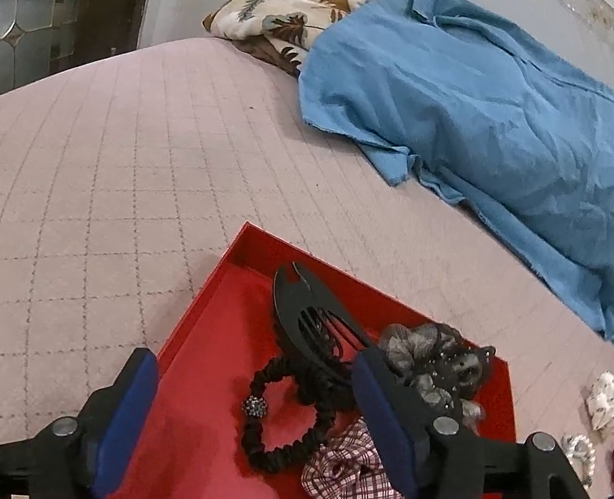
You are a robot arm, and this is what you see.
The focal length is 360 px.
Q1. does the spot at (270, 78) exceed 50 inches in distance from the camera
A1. No

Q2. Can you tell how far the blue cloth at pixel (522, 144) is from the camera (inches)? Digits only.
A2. 18.7

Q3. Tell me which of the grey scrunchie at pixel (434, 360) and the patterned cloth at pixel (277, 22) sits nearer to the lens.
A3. grey scrunchie

